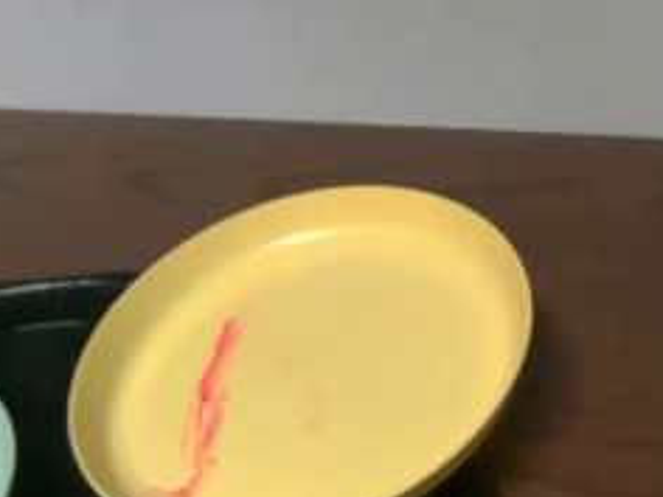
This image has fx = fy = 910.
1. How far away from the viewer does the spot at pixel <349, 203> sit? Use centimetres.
42 centimetres.
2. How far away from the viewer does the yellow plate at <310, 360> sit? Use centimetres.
37 centimetres.
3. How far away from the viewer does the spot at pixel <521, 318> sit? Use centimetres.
33 centimetres.
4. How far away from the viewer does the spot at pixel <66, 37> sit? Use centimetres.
68 centimetres.
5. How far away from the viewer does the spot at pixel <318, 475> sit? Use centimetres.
32 centimetres.
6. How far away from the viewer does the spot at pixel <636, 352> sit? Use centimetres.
39 centimetres.
